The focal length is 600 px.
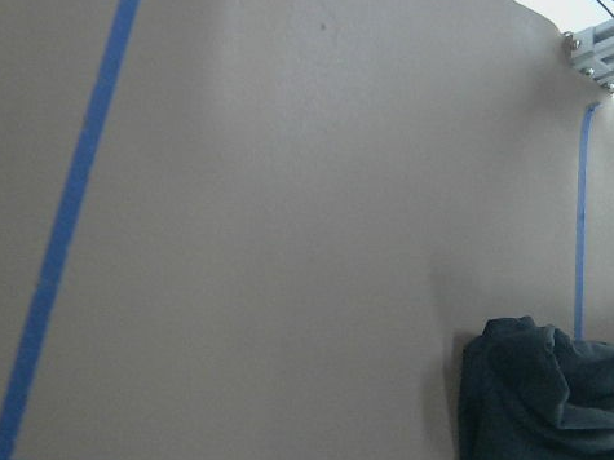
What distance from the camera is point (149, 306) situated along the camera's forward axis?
30.7 centimetres

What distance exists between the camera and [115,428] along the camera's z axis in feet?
0.955

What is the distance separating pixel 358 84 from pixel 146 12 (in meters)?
0.146

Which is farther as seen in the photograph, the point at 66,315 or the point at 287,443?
the point at 287,443

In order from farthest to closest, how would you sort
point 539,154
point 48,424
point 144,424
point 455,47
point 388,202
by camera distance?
point 539,154 > point 455,47 > point 388,202 > point 144,424 > point 48,424

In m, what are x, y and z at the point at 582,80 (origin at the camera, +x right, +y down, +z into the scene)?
(0.250, -0.135, 0.540)

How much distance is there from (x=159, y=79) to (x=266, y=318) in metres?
0.145

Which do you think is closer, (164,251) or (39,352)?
(39,352)

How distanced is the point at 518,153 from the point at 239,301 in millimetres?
273

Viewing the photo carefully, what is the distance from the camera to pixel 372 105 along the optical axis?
1.332ft

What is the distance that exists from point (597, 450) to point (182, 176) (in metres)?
0.340

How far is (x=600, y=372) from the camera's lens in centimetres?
43.7

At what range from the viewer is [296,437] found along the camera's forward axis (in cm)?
34.1

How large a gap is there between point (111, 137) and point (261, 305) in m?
0.122

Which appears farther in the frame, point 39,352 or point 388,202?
point 388,202

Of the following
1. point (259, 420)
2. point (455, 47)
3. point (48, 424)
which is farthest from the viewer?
point (455, 47)

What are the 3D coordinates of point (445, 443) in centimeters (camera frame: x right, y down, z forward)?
(9.1, 14.0, 39.9)

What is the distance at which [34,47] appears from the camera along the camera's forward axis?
29.4 cm

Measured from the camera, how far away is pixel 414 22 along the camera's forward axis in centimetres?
43.8

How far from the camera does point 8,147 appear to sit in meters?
0.282

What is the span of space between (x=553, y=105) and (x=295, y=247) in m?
0.294

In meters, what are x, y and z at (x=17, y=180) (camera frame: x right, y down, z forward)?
(-0.136, -0.023, 0.282)

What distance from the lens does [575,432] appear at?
41.6 cm
